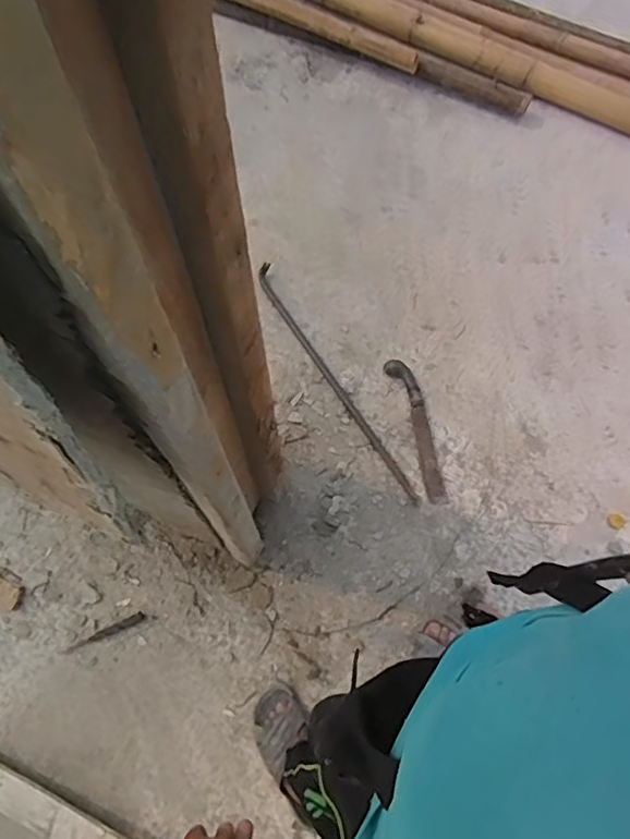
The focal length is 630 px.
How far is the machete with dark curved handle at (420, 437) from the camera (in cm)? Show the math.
Endpoints: (394, 359), (445, 502)
Actual size ≈ 36.2 cm
Size in pixels = √((445 - 394)² + (502 - 359)²) = 152 px
Distance = focal length × actual size / size in pixels = 630 × 36.2 / 152 = 150.0 cm
